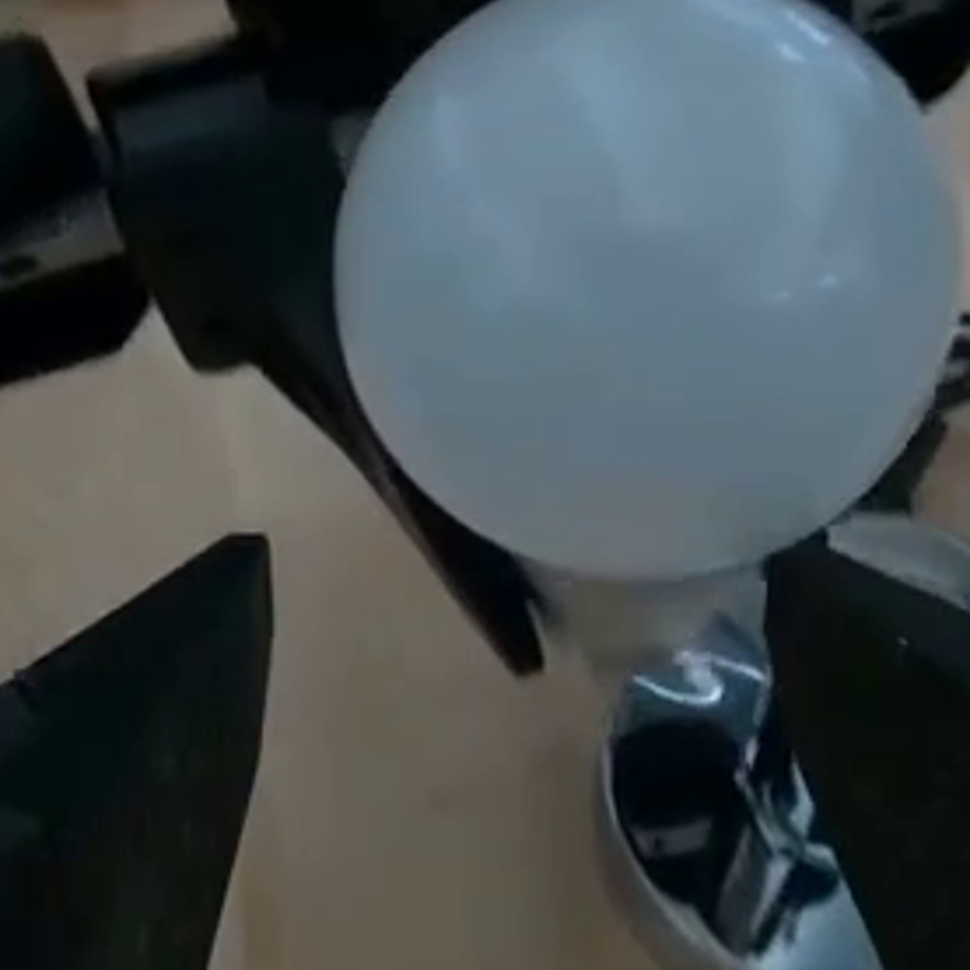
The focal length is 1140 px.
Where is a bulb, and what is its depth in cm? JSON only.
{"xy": [649, 236], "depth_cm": 9.1}
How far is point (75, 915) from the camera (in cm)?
6.1
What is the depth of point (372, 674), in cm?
28.6
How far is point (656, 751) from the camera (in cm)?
24.9
